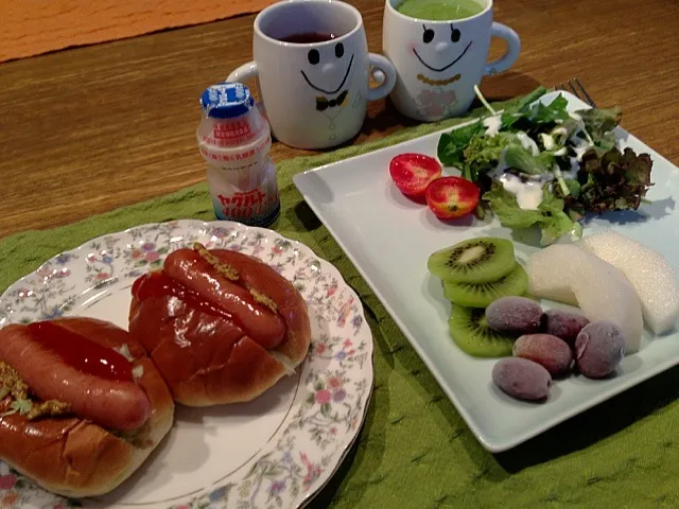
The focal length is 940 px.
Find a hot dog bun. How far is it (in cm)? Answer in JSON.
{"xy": [214, 331], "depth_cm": 42.1}
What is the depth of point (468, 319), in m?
0.460
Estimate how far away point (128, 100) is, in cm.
65.4
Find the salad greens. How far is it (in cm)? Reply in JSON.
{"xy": [547, 163], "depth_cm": 54.5}
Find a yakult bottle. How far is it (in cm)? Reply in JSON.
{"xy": [238, 156], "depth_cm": 49.9}
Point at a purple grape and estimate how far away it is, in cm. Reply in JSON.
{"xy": [522, 379], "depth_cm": 41.7}
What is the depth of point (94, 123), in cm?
63.0
